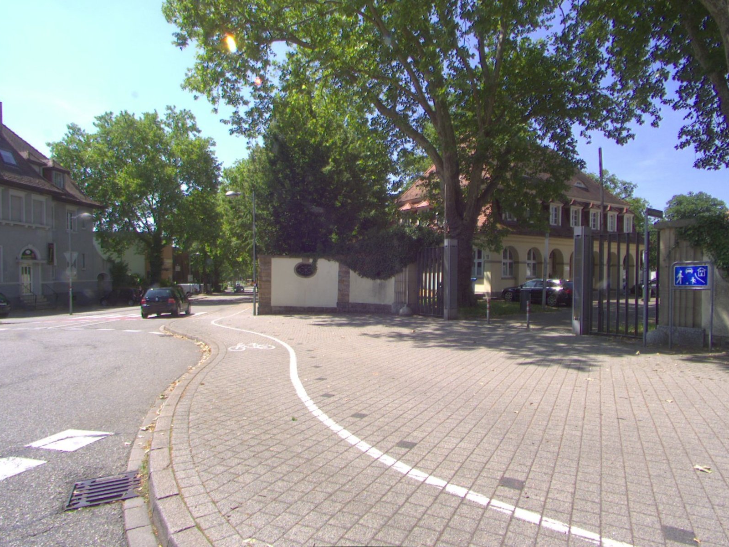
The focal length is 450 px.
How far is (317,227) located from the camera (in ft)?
74.8

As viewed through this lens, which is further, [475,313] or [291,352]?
[475,313]

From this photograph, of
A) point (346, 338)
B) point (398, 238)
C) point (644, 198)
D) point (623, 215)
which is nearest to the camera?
point (346, 338)

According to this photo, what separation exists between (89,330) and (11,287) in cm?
2055

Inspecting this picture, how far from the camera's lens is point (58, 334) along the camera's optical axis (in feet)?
45.7

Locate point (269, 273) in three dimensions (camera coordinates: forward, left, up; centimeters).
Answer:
(2168, 462, -2)

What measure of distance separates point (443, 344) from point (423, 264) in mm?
8203

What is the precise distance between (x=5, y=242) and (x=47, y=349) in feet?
84.0

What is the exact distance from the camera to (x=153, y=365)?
27.7 ft

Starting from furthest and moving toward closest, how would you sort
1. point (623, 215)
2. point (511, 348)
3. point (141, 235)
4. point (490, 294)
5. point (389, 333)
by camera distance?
point (141, 235) > point (623, 215) > point (490, 294) > point (389, 333) > point (511, 348)

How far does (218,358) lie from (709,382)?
8.14m

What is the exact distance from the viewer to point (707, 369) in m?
7.55

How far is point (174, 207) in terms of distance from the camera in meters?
41.4

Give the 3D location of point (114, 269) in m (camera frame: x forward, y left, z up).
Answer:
(42.48, 23.95, 0.36)

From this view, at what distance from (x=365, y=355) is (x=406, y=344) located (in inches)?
80.4

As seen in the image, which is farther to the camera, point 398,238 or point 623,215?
point 623,215

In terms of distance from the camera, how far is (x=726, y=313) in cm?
995

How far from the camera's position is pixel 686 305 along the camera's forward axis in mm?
10566

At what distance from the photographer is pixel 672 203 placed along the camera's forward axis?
166ft

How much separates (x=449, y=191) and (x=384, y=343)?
427 inches

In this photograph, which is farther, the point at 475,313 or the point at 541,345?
the point at 475,313

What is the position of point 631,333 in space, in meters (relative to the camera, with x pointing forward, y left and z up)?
(12.53, -7.44, -1.61)

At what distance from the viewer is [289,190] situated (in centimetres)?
2262
